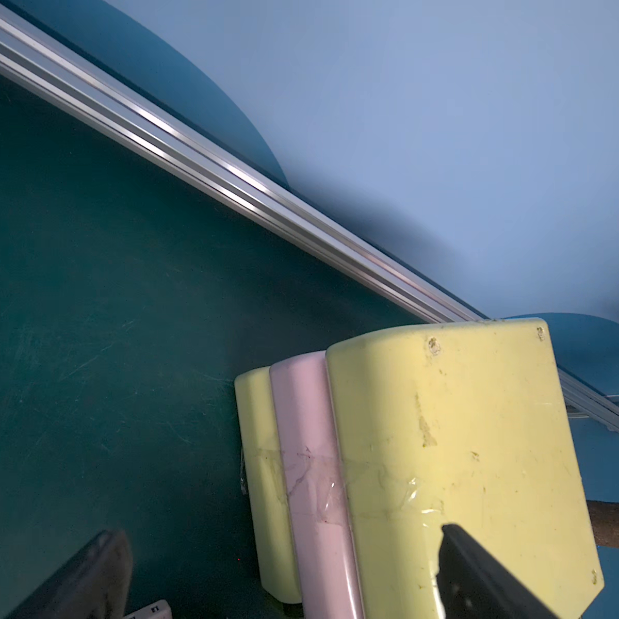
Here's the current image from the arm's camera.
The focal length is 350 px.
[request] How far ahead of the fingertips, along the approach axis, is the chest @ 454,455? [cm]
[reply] 7.9
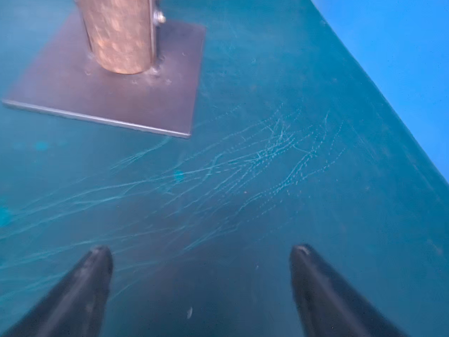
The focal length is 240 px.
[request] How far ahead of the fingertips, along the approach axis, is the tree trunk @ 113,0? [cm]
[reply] 12.6
